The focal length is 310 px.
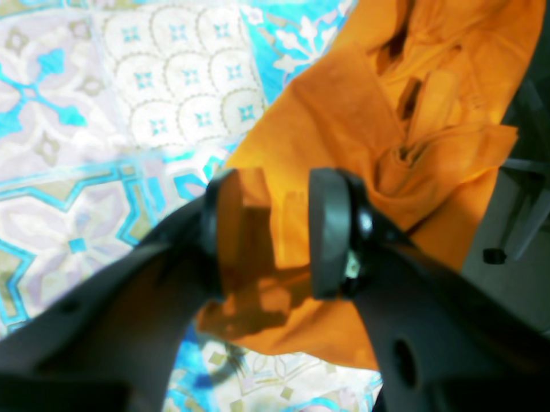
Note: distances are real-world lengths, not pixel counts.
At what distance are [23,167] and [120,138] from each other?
53mm

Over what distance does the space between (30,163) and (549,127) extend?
5.111 feet

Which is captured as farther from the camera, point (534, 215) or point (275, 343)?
point (534, 215)

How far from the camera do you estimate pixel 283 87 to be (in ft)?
0.702

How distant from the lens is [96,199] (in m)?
0.183

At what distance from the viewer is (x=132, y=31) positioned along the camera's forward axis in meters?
0.192

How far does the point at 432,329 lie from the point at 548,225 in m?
1.580

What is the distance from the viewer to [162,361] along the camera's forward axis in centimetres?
7.8

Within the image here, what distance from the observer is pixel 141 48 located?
7.58 inches

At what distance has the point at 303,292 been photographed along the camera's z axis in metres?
0.183

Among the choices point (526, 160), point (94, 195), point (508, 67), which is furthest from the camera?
point (526, 160)

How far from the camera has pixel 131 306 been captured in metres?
0.066

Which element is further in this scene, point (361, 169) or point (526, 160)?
point (526, 160)

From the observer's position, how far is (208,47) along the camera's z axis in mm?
203

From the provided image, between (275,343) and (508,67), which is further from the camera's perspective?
(508,67)

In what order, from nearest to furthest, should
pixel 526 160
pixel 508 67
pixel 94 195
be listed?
1. pixel 94 195
2. pixel 508 67
3. pixel 526 160

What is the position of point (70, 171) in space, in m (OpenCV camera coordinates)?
(-0.117, -0.019, 0.180)

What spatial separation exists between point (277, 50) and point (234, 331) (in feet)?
0.610

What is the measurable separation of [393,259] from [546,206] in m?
1.410

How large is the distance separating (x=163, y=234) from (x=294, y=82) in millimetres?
143

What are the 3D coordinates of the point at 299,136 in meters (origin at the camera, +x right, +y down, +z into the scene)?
(0.015, -0.042, 0.189)

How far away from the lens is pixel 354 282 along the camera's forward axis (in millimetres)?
91

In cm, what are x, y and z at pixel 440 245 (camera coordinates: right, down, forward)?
(10.2, 2.5, 18.8)
